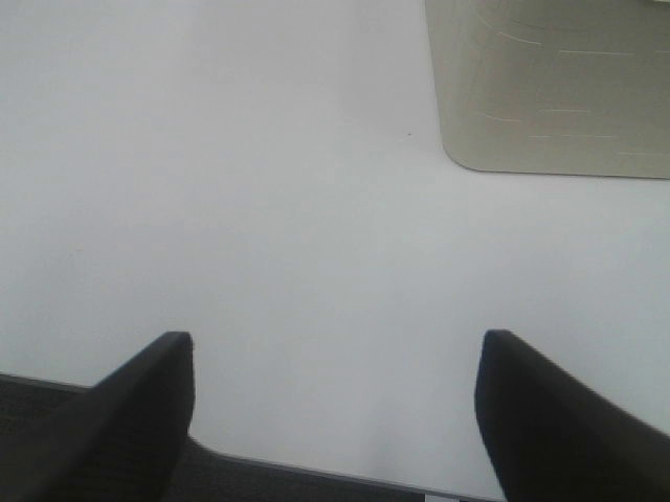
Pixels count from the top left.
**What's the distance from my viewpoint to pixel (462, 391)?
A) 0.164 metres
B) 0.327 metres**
B

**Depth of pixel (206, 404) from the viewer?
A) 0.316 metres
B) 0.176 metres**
A

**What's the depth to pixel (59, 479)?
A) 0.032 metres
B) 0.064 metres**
B

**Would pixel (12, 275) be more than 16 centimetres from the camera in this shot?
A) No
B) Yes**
B

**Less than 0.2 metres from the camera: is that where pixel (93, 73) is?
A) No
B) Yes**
A

